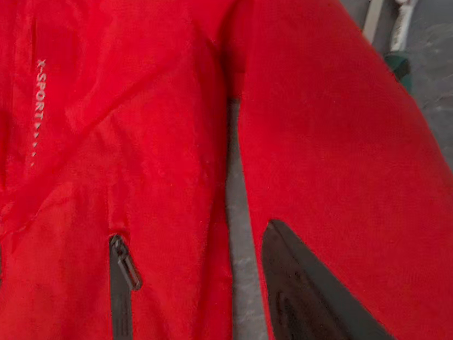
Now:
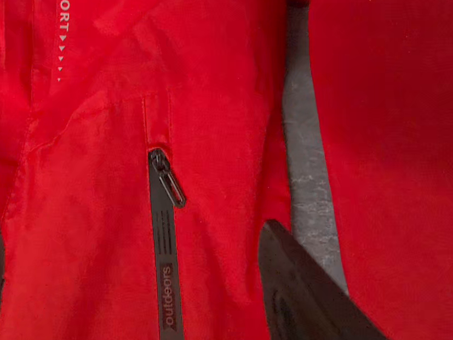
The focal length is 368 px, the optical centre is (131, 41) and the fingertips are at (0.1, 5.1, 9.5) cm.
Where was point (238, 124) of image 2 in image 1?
[186, 212]
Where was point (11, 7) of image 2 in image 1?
out of view
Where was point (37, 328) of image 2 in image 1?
out of view
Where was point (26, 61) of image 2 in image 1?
[2, 147]
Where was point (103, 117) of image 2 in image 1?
[70, 206]
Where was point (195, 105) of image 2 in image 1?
[150, 194]
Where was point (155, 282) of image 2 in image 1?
out of view
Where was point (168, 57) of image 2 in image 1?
[128, 150]
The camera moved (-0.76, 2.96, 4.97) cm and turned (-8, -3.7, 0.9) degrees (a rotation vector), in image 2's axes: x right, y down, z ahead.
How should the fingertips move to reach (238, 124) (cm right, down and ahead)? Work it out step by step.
Same point in image 1: (186, 212)
Lens distortion: small, but non-square pixels can throw off triangulation
Depth ≈ 23.3 cm
Right of the camera ≈ 6.8 cm
Down from the camera ≈ 4.9 cm
From the fingertips = (right, down, depth) − fingertips = (6.8, 4.9, 23.3) − (0.1, 5.1, 9.5) = (6.7, -0.2, 13.8) cm
Between the fingers? no
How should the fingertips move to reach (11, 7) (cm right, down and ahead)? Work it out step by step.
Same point in image 1: out of view, so can't triangulate
Depth ≈ 32.2 cm
Right of the camera ≈ -10.5 cm
Down from the camera ≈ -2.7 cm
From the fingertips = (right, down, depth) − fingertips = (-10.5, -2.7, 32.2) − (0.1, 5.1, 9.5) = (-10.6, -7.8, 22.7) cm
Between the fingers? no
